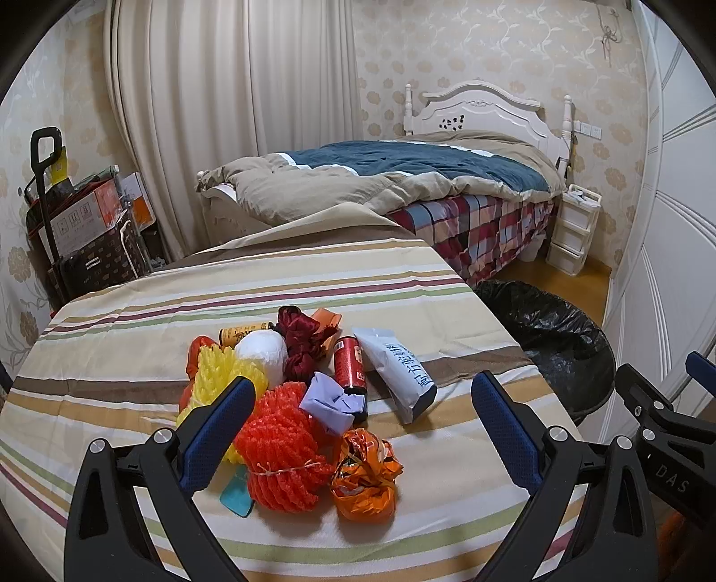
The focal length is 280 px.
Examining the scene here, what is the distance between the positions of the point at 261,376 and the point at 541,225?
67.47 inches

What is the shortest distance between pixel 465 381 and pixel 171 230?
198.8cm

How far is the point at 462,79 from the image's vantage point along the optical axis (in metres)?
1.630

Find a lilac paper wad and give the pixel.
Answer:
(327, 399)

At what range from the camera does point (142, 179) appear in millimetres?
1205

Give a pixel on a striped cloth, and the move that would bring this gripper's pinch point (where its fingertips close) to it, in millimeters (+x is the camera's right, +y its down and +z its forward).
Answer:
(134, 323), offset (-303, -5, 148)

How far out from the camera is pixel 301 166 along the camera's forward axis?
35.33 inches

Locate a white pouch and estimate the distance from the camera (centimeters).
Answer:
[394,372], 18.6 centimeters

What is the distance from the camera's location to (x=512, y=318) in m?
0.428

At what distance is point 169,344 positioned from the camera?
0.248 metres

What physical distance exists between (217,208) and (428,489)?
1.485 meters

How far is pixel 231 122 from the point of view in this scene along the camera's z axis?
1463mm

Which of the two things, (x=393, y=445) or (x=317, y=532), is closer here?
(x=317, y=532)

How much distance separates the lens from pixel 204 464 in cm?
6.4

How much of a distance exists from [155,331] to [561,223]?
1997 millimetres

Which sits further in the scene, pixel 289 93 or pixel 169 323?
pixel 289 93

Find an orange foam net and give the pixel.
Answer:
(282,452)

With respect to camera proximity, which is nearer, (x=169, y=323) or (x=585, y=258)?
(x=169, y=323)

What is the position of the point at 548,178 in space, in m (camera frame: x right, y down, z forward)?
(1.100, -0.710, 1.204)

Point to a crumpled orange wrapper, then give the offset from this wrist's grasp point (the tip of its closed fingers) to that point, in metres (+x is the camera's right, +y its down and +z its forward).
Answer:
(365, 479), offset (0.003, 0.057, -0.011)

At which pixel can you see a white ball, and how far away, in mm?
[264, 354], 184 mm

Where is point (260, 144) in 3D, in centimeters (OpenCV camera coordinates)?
(-70.8, -111.6, 164.7)

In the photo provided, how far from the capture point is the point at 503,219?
934 mm
